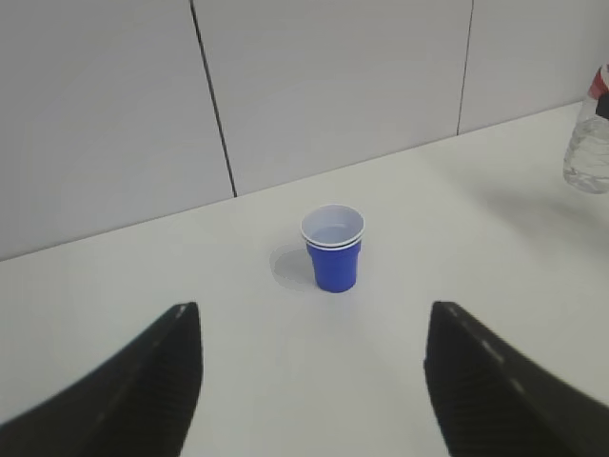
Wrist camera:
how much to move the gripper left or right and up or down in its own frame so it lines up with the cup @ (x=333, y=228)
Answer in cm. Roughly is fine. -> 3 centimeters to the right and 14 centimeters down
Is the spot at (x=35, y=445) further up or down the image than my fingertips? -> Down
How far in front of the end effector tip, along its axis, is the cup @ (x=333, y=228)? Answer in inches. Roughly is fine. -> Approximately 16 inches
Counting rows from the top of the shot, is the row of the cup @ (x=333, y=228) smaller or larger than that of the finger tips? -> Smaller
